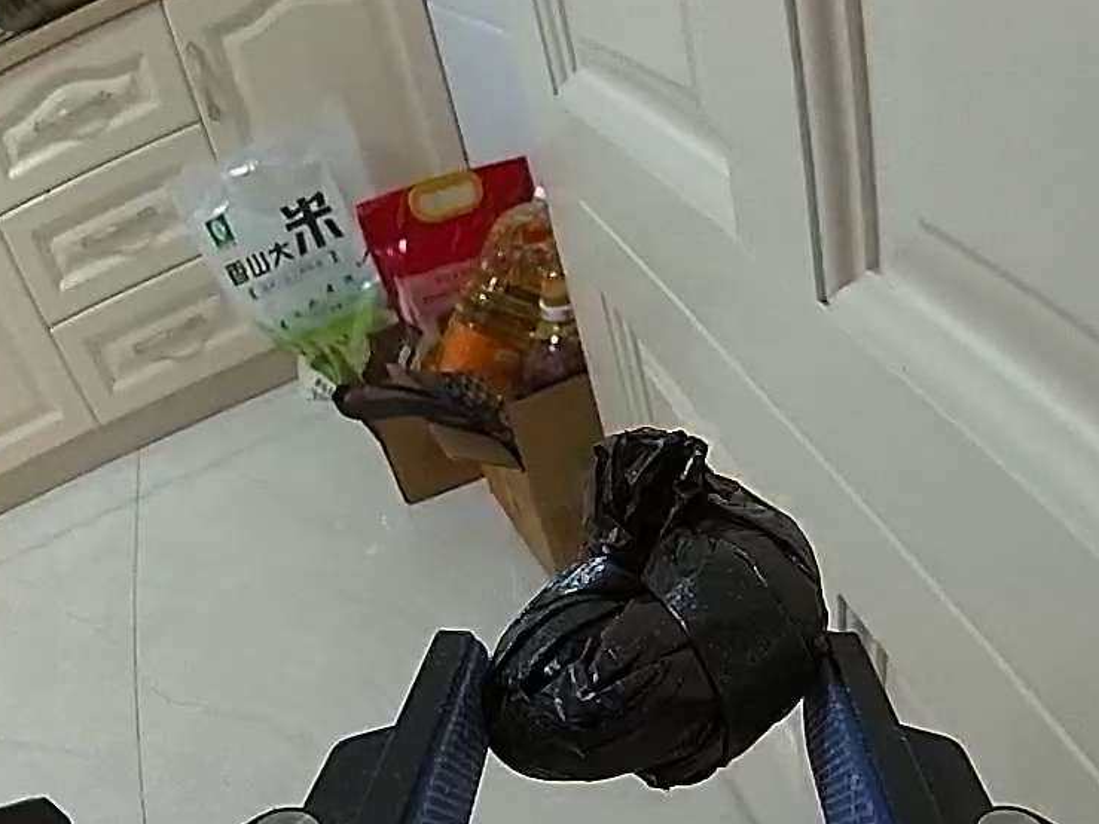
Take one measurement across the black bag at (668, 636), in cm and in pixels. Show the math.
Actual span: about 4.2 cm
Endpoints: (596, 781), (744, 487)
Span in pixels = sqrt((744 - 596)^2 + (781 - 487)^2) = 329 px
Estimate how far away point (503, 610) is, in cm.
110.2
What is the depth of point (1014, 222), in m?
0.21
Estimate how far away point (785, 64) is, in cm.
25.6
